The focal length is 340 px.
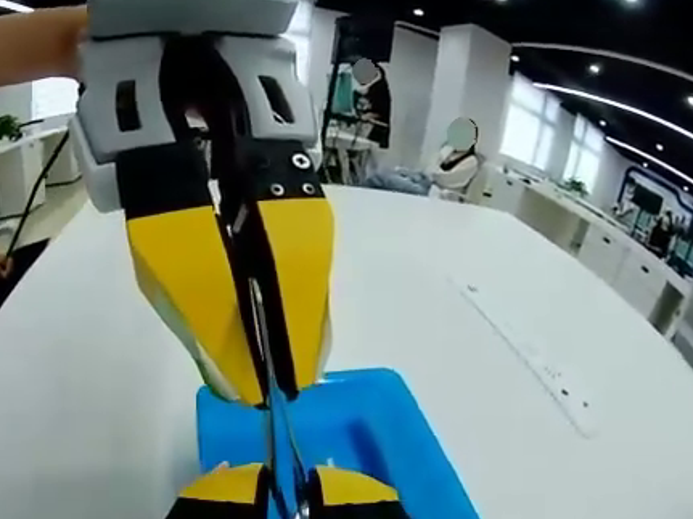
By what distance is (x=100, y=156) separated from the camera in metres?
0.066

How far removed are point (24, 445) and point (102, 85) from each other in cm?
22.4

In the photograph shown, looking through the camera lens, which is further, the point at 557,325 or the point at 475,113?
the point at 475,113

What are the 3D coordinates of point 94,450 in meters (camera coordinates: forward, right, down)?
(0.142, -0.154, 0.115)

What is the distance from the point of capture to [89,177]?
6.6cm

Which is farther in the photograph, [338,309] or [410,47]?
[410,47]

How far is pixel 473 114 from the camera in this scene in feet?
12.319

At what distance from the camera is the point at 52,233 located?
1.853 meters

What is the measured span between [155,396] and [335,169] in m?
2.254

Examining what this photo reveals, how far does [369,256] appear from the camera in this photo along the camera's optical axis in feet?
1.582

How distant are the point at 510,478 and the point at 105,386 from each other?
0.311 metres

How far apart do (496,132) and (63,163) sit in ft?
17.162

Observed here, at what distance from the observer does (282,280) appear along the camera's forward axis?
7.8cm

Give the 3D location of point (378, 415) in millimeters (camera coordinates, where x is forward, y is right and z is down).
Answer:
(201, 23, 98)

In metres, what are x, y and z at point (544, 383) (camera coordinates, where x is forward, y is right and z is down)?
(0.304, 0.218, 0.119)

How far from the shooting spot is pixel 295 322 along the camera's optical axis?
7.7 cm

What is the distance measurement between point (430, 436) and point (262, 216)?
14.6 centimetres

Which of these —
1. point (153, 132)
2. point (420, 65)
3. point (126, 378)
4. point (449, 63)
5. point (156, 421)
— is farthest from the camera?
point (420, 65)

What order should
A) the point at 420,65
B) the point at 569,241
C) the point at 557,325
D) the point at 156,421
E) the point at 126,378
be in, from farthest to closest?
the point at 420,65 > the point at 569,241 > the point at 557,325 > the point at 126,378 > the point at 156,421

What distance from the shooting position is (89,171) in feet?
0.214

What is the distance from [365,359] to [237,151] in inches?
9.21

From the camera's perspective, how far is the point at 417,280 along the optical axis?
44.7cm

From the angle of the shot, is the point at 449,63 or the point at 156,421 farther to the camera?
the point at 449,63
